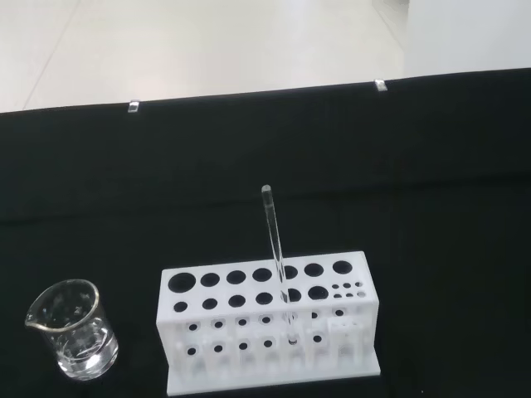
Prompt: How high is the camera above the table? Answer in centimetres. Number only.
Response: 50.9

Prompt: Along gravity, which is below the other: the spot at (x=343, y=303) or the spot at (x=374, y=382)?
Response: spot at (x=374, y=382)

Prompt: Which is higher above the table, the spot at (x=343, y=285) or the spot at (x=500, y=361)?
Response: spot at (x=343, y=285)

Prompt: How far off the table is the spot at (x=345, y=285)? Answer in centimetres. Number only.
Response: 8.1

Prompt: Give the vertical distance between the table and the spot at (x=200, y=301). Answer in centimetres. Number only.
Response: 8.6

